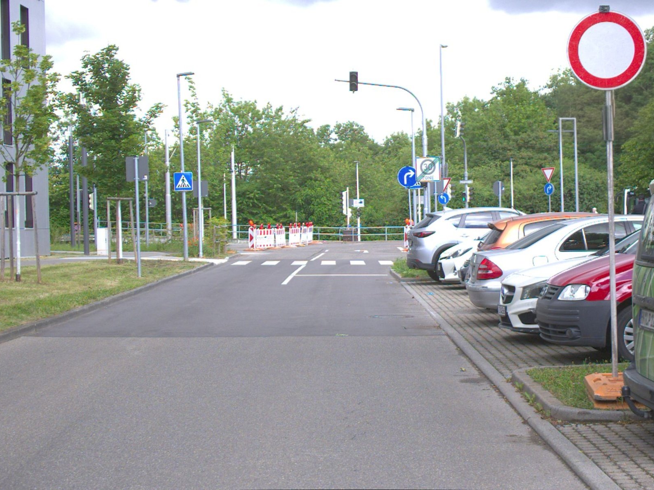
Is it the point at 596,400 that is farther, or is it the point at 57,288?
the point at 57,288

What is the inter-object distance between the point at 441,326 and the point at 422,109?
26050 millimetres

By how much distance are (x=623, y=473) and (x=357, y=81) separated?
35256 mm

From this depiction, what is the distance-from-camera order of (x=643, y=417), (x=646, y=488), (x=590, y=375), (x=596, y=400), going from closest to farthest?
(x=646, y=488) < (x=643, y=417) < (x=596, y=400) < (x=590, y=375)

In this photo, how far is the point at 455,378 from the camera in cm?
1380

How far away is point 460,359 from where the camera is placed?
51.2ft

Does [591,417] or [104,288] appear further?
[104,288]

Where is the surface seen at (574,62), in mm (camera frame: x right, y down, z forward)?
(1814, -1329, 10245)

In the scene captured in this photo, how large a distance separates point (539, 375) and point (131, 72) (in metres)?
29.4

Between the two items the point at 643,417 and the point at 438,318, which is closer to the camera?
the point at 643,417

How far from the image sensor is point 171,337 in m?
18.3

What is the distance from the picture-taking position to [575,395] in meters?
11.3

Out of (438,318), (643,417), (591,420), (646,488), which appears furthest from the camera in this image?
(438,318)

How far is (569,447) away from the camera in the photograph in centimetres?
940

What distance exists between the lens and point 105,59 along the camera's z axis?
40482mm

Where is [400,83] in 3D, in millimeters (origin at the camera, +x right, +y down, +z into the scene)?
(2273, -4946, 43107)

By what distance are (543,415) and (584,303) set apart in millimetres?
2835

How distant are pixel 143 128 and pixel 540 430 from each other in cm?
3139

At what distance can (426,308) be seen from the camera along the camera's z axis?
936 inches

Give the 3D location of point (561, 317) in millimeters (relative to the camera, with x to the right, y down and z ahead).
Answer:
(2280, 701, 13576)

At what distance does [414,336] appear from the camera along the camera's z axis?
60.4ft

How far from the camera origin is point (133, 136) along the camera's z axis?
40669mm

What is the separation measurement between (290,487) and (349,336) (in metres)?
10.2
